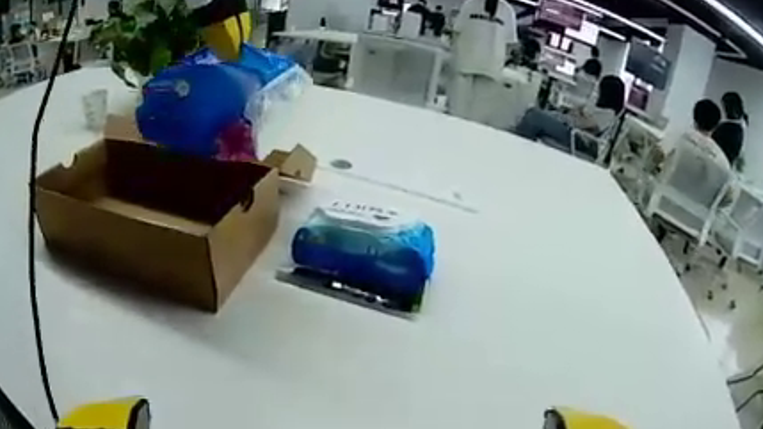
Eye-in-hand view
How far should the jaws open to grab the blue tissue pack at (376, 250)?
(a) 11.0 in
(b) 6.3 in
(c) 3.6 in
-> c
